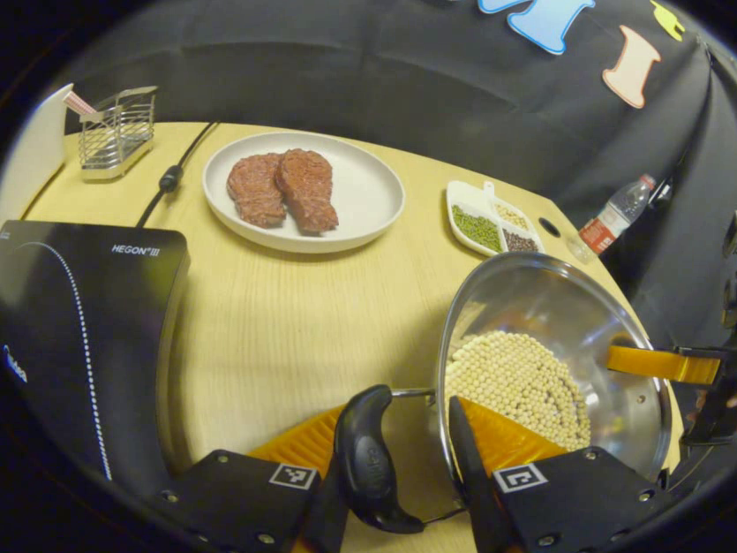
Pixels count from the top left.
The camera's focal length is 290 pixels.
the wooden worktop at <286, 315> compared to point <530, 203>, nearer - The wooden worktop at <286, 315>.
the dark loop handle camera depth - 8 centimeters.
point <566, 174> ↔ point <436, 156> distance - 38 centimeters.
